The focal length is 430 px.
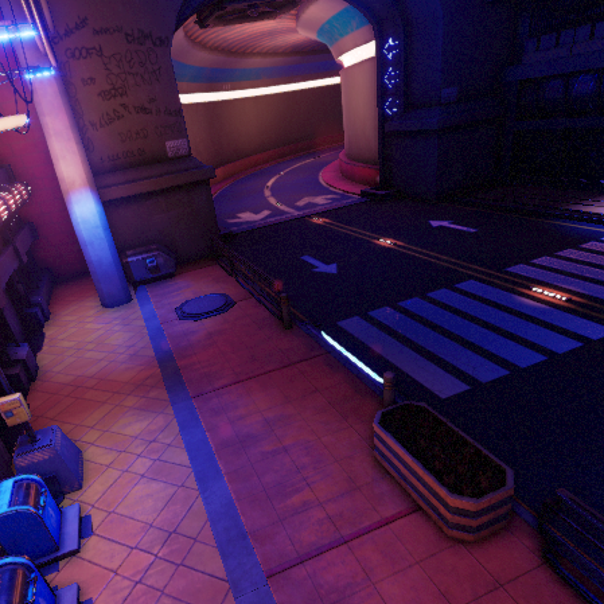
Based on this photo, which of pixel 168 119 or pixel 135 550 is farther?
pixel 168 119

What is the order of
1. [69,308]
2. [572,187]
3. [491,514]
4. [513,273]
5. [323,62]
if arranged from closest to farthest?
[491,514] < [513,273] < [69,308] < [572,187] < [323,62]

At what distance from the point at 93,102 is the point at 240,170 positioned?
35.8 meters

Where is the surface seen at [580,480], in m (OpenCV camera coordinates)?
(4.33, 2.86, 7.03)

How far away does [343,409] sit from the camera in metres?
8.92

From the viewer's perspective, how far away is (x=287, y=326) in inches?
495

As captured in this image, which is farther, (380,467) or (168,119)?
(168,119)

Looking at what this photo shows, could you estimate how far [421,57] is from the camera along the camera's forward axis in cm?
2453

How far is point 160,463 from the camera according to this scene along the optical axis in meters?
7.86

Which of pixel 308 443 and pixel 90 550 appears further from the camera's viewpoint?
pixel 308 443

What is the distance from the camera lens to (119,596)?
5.43 m

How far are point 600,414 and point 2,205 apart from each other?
16007 millimetres

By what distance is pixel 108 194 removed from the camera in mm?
17750

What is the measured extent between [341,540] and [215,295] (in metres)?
10.9

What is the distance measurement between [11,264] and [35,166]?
7.29 m

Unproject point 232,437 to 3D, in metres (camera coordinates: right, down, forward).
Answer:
(-1.45, 2.78, 8.39)

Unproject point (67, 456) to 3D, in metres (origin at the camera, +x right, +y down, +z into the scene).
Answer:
(-4.44, 2.93, 7.45)

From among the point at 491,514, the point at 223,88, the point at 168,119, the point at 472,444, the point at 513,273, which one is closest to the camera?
the point at 491,514

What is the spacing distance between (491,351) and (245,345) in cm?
623

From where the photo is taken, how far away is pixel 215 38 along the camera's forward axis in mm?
38085

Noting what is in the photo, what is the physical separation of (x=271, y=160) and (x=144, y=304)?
46.2 metres

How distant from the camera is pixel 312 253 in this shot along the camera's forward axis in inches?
778

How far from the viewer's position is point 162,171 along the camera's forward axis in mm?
18814
